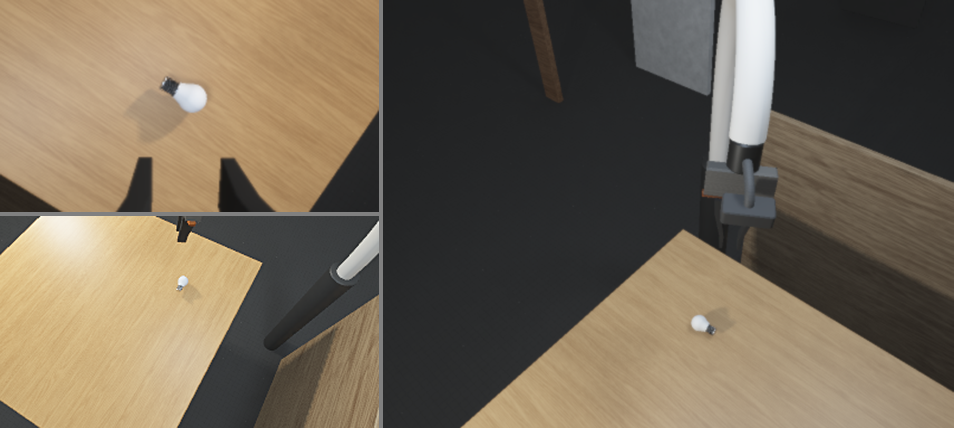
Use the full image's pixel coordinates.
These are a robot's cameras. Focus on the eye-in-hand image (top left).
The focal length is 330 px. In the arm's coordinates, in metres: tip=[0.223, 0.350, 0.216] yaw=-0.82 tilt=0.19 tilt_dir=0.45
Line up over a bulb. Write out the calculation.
Bulb: pixel (184, 94)
Spot straight below the gripper: (152, 93)
Error right in the picture ~ 0.032 m
Error up in the picture ~ 0.003 m
Picture right, in the arm's axes = (cos(yaw), sin(yaw)) = (cos(-0.82), sin(-0.82)) = (0.682, -0.731)
Picture up, in the arm's axes = (-sin(yaw), cos(yaw)) = (0.731, 0.682)
Move = error right * picture right + error up * picture up = 0.032 * (0.682, -0.731) + 0.003 * (0.731, 0.682) = (0.024, -0.021) m
Goal = tip + move = (0.223, 0.350) + (0.024, -0.021) = (0.247, 0.329) m
Length of the move = sqrt(0.024**2 + (-0.021)**2) = 0.032 m
Lined up already (within 0.02 m)? 0.032 >= 0.02, so no
